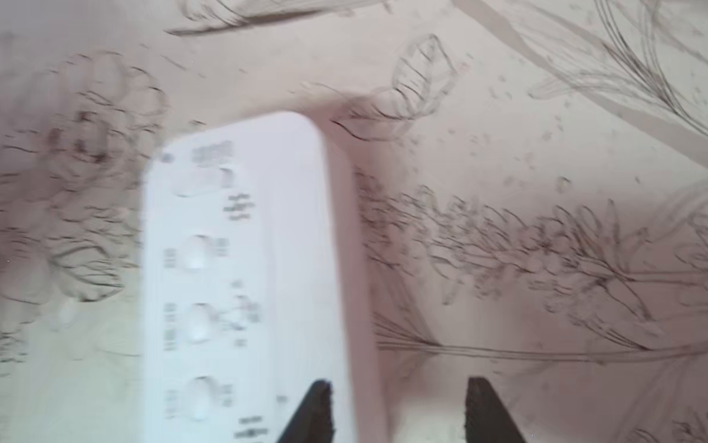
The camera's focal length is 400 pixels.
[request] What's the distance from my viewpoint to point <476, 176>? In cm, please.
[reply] About 17.7 cm from the camera.
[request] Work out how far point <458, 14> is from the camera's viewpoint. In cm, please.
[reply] Its depth is about 19.0 cm.
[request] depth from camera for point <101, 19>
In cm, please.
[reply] About 25.2 cm from the camera.
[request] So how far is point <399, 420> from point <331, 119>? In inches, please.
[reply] It comes to 5.2 in.
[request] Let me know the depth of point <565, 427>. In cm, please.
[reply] About 15.5 cm from the camera.
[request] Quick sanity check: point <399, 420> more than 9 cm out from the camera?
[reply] yes
